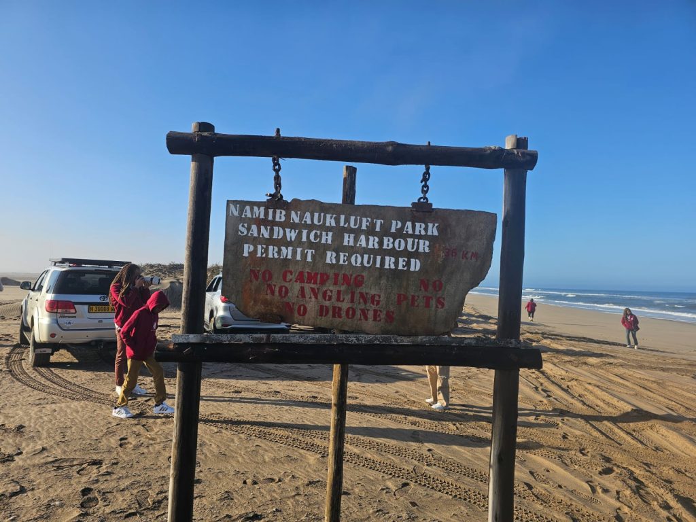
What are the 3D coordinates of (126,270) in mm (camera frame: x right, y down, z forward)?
(-2963, 123, 5371)

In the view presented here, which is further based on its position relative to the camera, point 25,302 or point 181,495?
point 25,302

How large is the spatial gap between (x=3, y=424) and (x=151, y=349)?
1.65 meters

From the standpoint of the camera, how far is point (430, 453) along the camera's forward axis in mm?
4336

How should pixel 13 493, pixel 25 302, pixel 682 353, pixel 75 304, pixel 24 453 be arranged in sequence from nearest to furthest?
pixel 13 493, pixel 24 453, pixel 75 304, pixel 25 302, pixel 682 353

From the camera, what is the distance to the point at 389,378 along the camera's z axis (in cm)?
760

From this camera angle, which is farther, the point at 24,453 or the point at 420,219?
the point at 24,453

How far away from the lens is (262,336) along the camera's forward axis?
2357 mm

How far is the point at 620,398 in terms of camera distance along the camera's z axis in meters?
6.82

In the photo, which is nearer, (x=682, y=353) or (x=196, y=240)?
(x=196, y=240)

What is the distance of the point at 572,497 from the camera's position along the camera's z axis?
3605mm

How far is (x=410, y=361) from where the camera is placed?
7.82 ft

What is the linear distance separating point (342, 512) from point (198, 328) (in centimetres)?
196

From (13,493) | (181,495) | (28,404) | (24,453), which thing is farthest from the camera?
(28,404)

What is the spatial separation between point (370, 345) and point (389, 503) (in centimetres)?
182

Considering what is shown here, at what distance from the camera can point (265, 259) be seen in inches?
97.5

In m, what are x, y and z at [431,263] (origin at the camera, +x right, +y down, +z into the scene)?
(0.52, 0.01, 2.50)

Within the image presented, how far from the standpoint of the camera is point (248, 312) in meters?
2.50

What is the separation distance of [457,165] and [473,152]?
0.12m

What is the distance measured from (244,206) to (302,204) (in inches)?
14.2

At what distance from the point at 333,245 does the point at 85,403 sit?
4.89 meters

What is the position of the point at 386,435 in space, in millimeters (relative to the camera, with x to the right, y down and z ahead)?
(457, 2073, 4770)

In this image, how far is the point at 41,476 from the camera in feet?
11.2
